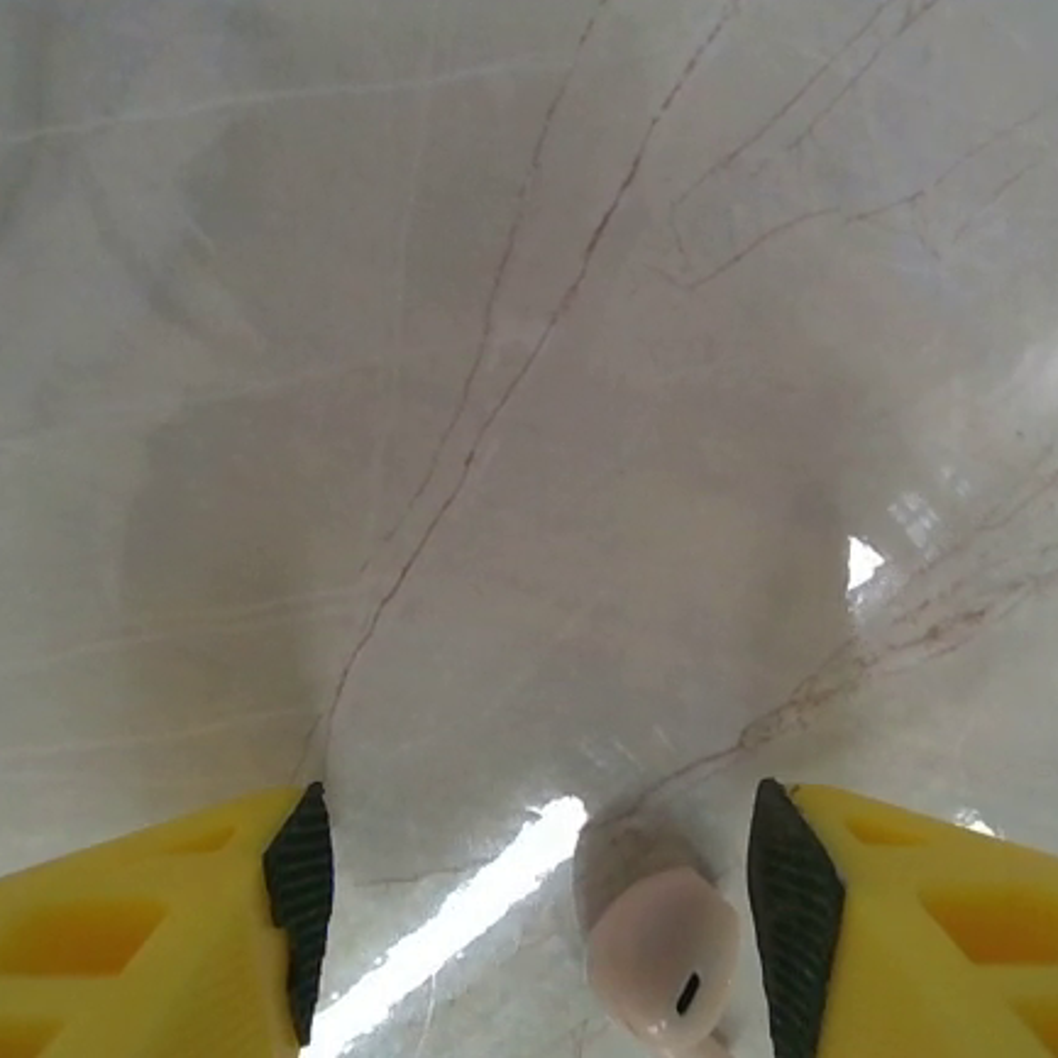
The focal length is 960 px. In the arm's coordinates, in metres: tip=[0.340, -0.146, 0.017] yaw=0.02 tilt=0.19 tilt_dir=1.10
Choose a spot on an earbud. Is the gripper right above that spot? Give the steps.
Earbud: at (663, 946)
Spot straight below the gripper: (532, 796)
Error right in the picture ≈ 0.012 m
Error up in the picture ≈ -0.013 m
Picture right, in the arm's axes = (cos(yaw), sin(yaw)) = (cos(0.02), sin(0.02)) = (1.000, 0.020)
Picture up, in the arm's axes = (-sin(yaw), cos(yaw)) = (-0.020, 1.000)
Move = error right × picture right + error up × picture up = 0.012 × (1.000, 0.020) + (-0.013) × (-0.020, 1.000) = (0.012, -0.013) m
New position = tip + move = (0.340, -0.146) + (0.012, -0.013) = (0.352, -0.159) m
Length of the move = √(0.012² + (-0.013)²) = 0.018 m
Lined up (within 0.02 m)? 0.018 < 0.02, so yes
